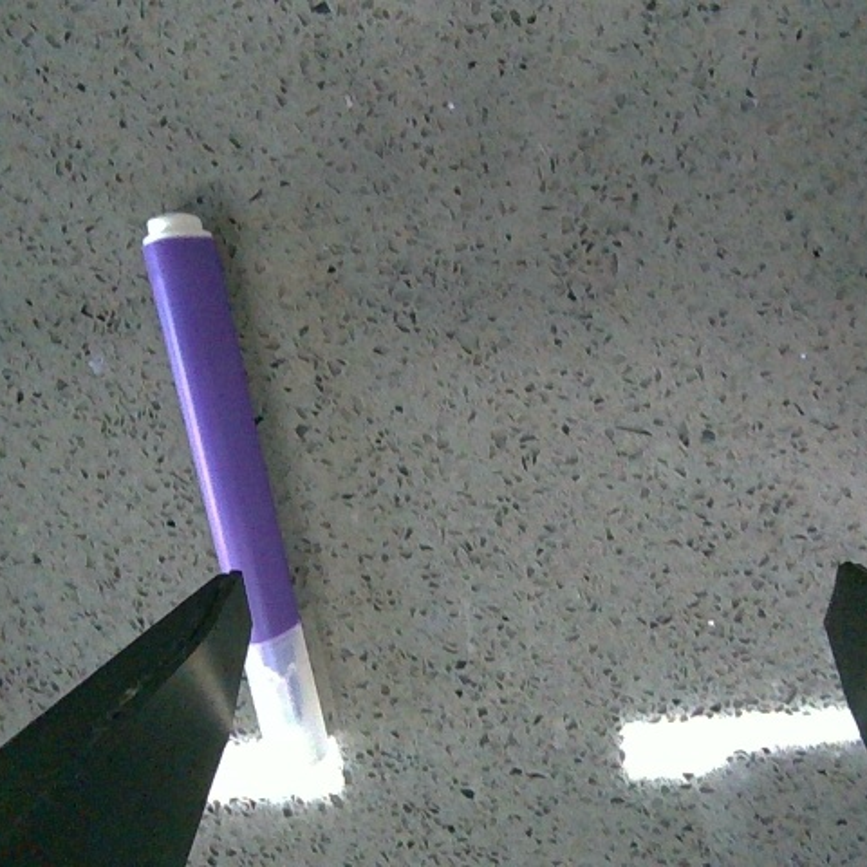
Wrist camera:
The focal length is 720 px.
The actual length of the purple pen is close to 131 millimeters.
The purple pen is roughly 15 millimeters across.
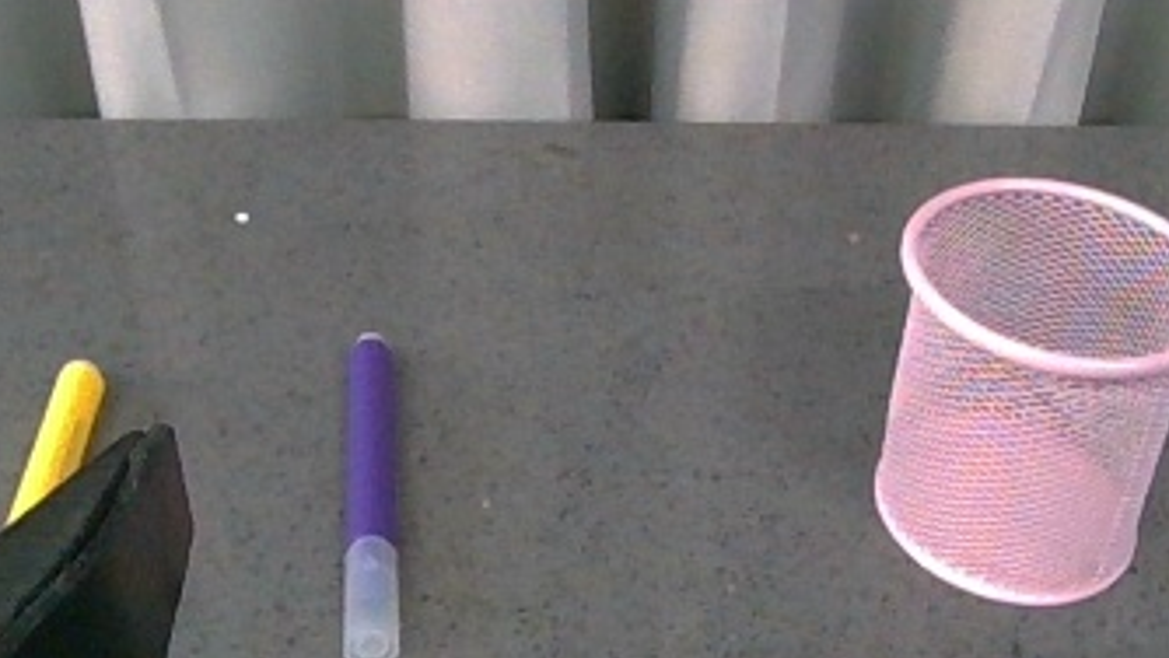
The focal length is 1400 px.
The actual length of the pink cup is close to 125 millimeters.
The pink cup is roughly 75 millimeters across.
